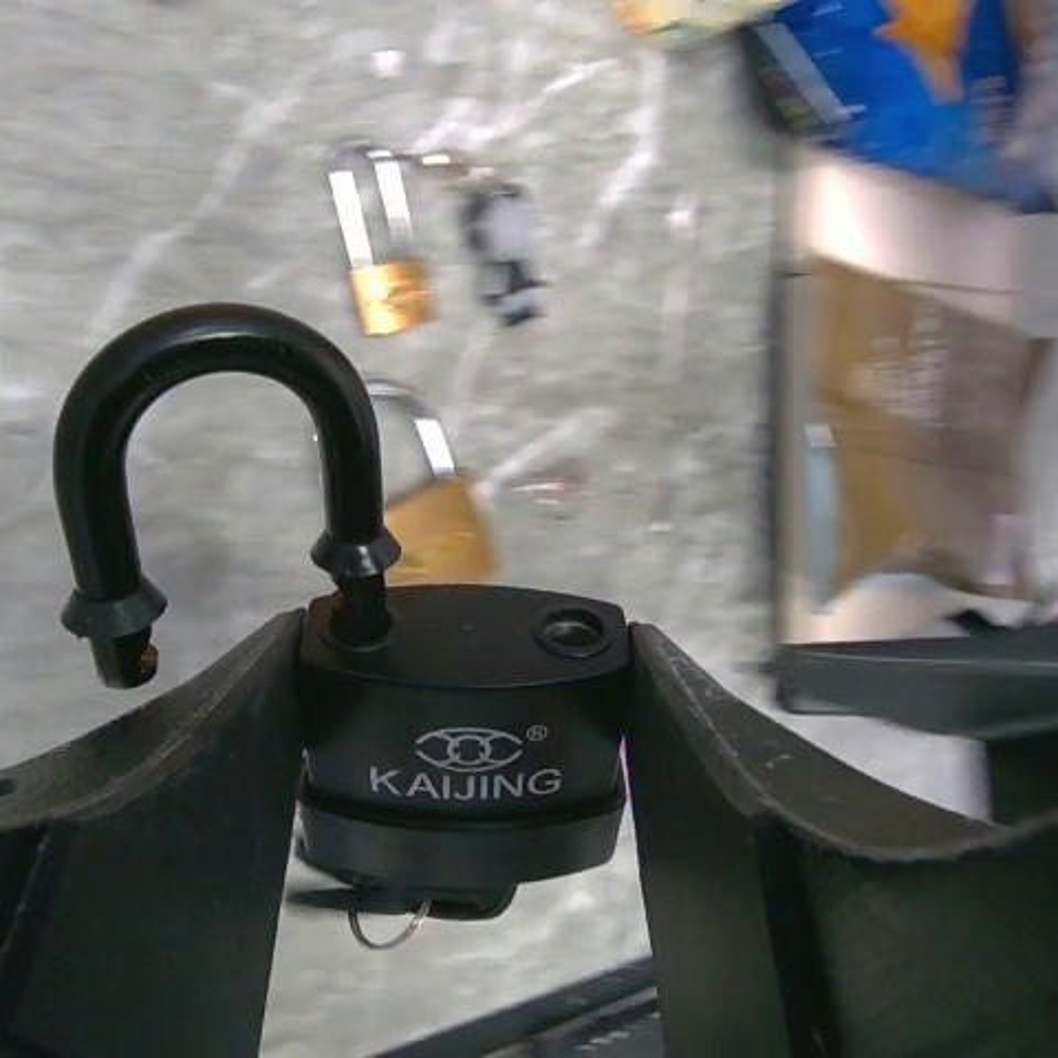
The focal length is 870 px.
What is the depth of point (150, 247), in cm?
29.6
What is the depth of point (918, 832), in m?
0.064
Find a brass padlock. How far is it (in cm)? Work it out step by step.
Location: (391, 276)
Opposite edges: (357, 144), (400, 328)
Span in the image = sqrt((400 - 357)^2 + (328 - 144)^2) = 189 px
Physical span: about 7.3 cm
Depth = focal length * physical span / span in the image = 870 * 7.3 / 189 = 33.6 cm
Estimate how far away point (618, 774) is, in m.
0.136
